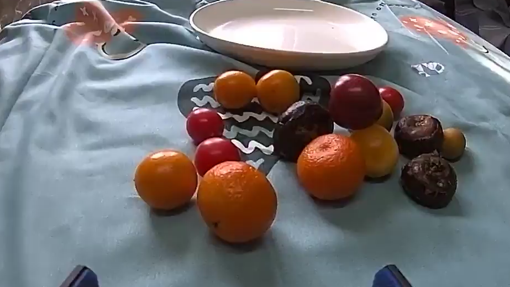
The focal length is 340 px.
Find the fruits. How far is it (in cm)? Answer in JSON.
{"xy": [305, 140], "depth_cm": 23.1}
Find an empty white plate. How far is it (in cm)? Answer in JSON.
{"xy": [288, 31], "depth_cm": 43.9}
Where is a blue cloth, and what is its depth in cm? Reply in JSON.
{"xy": [68, 207], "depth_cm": 21.3}
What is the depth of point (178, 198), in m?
0.20
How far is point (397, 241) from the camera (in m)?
0.19
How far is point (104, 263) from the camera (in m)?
0.18
